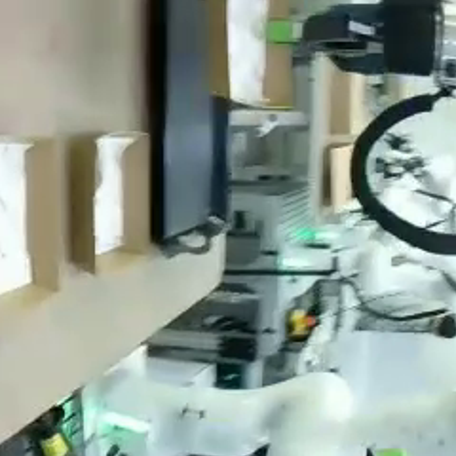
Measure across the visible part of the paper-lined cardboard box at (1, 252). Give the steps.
True size ≈ 15.4 cm
Endpoints: (1, 137), (1, 320)
Size in the image = 320 - 137 = 183 px
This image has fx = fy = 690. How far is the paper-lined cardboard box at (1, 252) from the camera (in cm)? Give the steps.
Depth = focal length × true size / size in the image = 690 × 15.4 / 183 = 58.1 cm
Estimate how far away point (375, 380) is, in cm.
288.9
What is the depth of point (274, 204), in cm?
272.9
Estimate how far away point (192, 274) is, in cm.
106.3
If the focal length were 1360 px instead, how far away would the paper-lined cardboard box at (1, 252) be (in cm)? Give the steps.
Depth = focal length × true size / size in the image = 1360 × 15.4 / 183 = 114.4 cm
